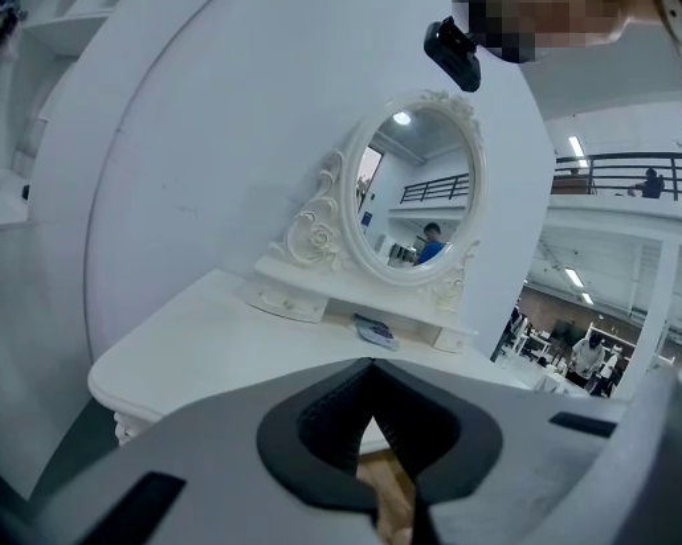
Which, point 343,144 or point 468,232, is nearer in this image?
point 343,144

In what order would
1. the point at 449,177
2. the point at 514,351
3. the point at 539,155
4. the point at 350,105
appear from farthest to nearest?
1. the point at 514,351
2. the point at 539,155
3. the point at 449,177
4. the point at 350,105

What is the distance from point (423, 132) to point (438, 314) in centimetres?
63.6

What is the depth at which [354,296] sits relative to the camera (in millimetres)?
491

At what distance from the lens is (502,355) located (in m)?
4.177

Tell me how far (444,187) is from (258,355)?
0.729 metres

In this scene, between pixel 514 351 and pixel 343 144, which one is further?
pixel 514 351

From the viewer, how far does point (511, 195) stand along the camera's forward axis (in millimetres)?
678

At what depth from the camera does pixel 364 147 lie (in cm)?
49.2

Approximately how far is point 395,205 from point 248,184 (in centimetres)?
43.4

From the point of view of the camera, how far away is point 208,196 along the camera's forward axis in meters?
0.485

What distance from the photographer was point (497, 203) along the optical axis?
0.660m

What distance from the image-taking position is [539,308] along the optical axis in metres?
4.510

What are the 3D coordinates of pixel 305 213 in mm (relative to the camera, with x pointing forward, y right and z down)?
(509, -95, -152)

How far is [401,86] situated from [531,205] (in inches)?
35.61

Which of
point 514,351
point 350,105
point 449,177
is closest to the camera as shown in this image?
point 350,105

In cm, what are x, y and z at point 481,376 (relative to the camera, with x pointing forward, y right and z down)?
(47.3, 40.5, 31.9)

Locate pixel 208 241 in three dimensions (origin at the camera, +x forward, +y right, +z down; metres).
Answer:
(0.514, -0.369, -0.082)

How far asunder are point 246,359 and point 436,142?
794mm

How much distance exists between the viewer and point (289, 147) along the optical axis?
49.3 centimetres

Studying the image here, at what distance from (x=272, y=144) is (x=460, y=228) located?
2.245 ft

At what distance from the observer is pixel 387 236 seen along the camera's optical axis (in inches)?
24.01

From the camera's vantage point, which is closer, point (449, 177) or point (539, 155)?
point (449, 177)
